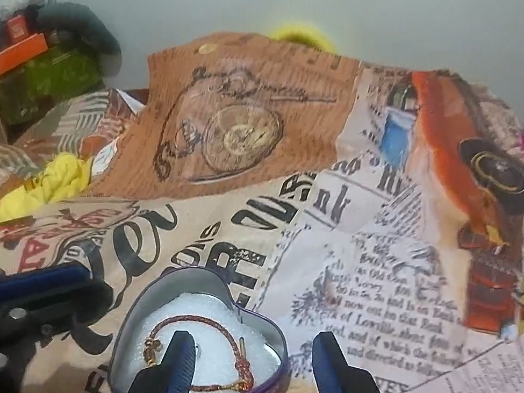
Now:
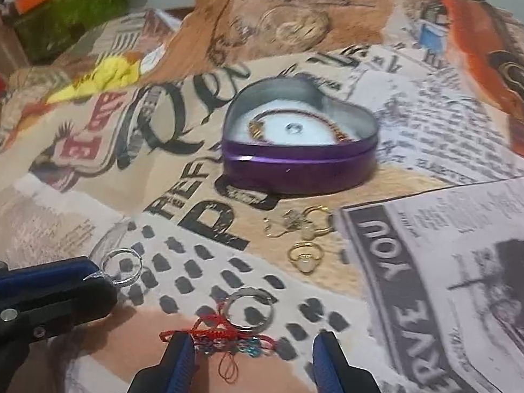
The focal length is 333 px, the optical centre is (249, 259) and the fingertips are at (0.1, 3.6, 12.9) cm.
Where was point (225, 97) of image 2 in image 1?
[146, 258]
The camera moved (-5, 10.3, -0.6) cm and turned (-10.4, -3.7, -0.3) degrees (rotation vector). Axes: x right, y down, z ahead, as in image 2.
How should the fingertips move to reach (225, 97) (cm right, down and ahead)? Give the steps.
Match in image 1: (146, 258)
Lens distortion: too large to triangulate
Estimated depth ≈ 29.5 cm
Right of the camera ≈ -2.3 cm
Down from the camera ≈ -15.7 cm
Offset = (right, down, depth) - fingertips = (-2.3, -15.7, 29.5) - (0.1, 3.6, 12.9) = (-2.4, -19.3, 16.6) cm
Between the fingers? no
